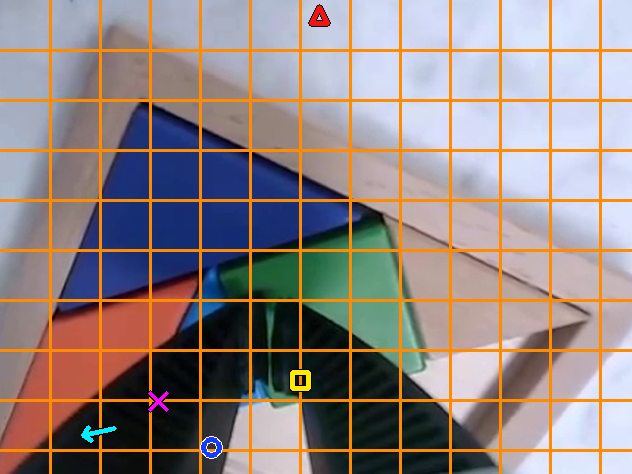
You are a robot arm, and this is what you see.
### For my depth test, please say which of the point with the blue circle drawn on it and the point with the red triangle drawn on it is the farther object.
The point with the red triangle drawn on it

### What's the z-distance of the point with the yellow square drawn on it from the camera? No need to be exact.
About 11 centimetres

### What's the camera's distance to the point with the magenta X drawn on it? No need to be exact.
About 10 centimetres

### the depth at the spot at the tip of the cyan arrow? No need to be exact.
About 9 centimetres

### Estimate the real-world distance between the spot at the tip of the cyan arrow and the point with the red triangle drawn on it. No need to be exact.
About 9 centimetres

